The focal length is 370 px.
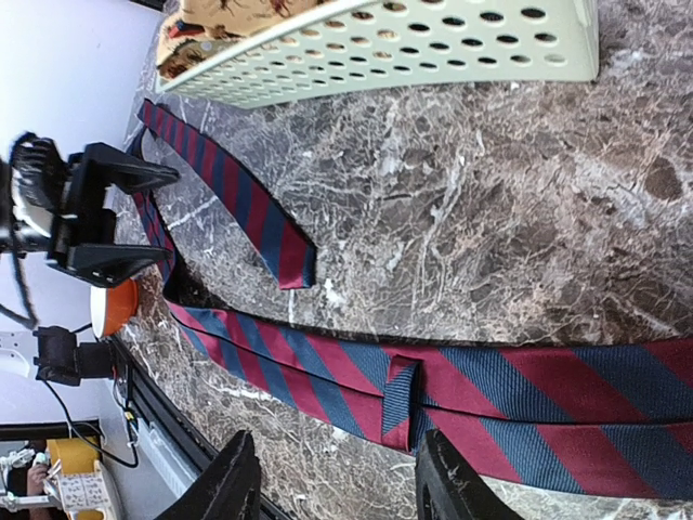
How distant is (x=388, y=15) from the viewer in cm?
11.3

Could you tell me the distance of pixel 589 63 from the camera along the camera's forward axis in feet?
0.34

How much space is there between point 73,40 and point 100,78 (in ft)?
0.38

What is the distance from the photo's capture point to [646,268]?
0.10 m

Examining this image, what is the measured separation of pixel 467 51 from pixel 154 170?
9.86 inches

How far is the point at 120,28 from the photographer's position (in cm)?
63.2

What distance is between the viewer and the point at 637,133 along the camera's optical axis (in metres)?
0.11

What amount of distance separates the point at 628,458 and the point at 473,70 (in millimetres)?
173

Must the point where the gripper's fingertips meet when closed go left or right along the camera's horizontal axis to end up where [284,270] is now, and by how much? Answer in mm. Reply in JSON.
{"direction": "left", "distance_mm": 33}

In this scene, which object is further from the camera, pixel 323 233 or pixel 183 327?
pixel 183 327

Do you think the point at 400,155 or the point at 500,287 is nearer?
the point at 500,287

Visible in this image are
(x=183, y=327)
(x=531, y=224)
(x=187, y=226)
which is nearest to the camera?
(x=531, y=224)

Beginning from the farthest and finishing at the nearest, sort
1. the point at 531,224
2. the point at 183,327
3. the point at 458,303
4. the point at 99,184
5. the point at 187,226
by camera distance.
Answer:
the point at 187,226 > the point at 183,327 > the point at 99,184 > the point at 458,303 > the point at 531,224

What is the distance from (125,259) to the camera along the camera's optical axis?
0.834 feet

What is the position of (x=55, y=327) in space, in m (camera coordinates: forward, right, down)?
(0.465, -0.445, 0.106)

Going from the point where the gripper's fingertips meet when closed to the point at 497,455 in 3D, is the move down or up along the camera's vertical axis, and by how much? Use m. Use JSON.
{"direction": "down", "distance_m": 0.031}

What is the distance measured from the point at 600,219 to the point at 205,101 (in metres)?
0.39

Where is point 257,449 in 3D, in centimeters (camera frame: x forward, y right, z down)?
(25.4, -6.1, 14.4)

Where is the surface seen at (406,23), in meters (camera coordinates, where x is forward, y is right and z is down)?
(0.116, 0.026, -0.087)

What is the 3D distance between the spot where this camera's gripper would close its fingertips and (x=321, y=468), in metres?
0.14

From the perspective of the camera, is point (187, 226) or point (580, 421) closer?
point (580, 421)

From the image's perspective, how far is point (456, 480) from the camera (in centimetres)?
6.7

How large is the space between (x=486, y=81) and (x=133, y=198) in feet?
1.68

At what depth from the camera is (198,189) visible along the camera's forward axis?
352 millimetres

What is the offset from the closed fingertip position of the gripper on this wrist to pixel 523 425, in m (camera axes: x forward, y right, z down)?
(0.035, 0.076, 0.015)

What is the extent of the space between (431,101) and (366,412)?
6.46 inches

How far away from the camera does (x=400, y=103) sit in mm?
190
